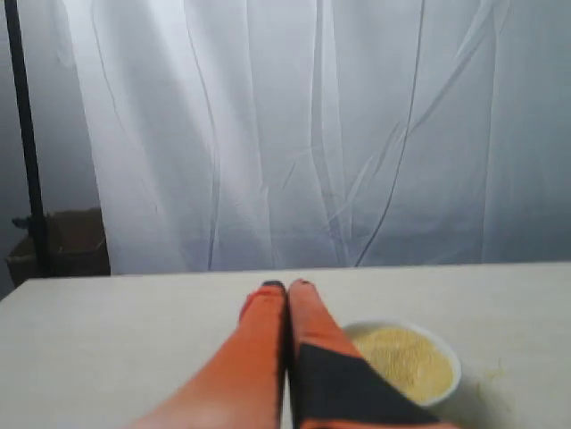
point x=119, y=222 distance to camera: 83.0 cm
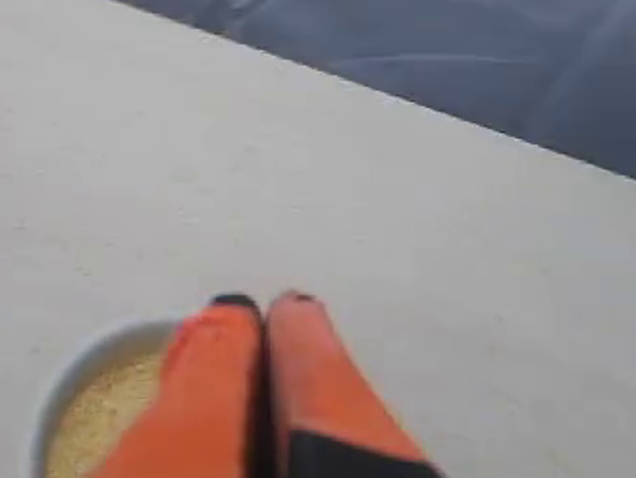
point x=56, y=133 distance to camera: 47.7 cm
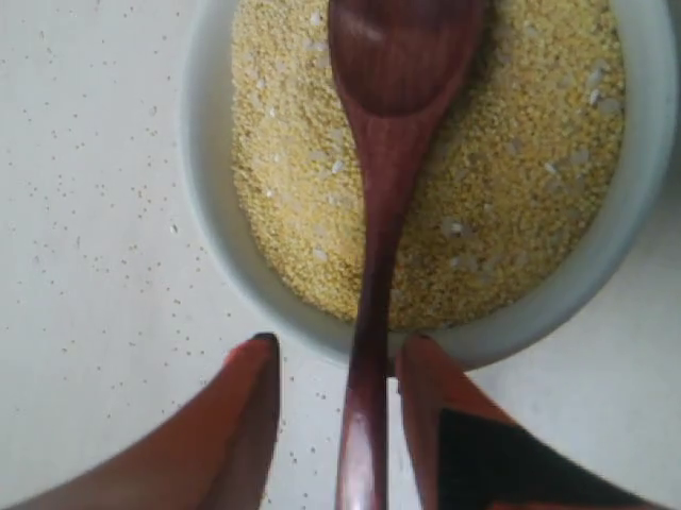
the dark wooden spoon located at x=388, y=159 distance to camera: 12.7 cm
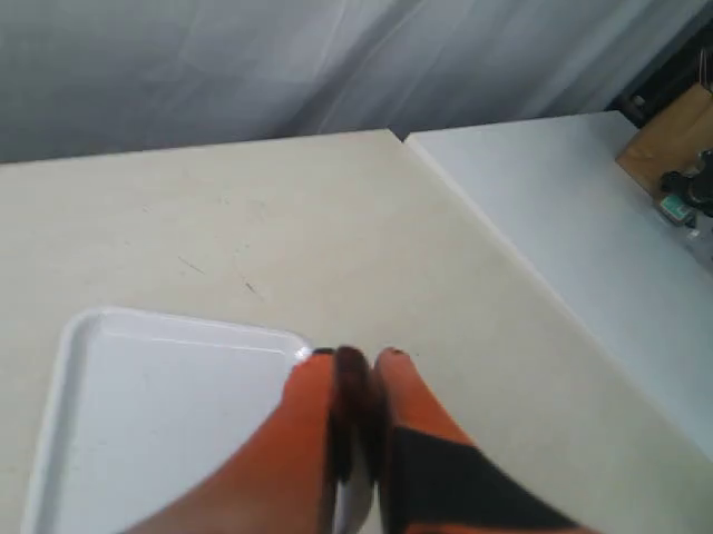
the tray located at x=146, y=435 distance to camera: 34.6 cm
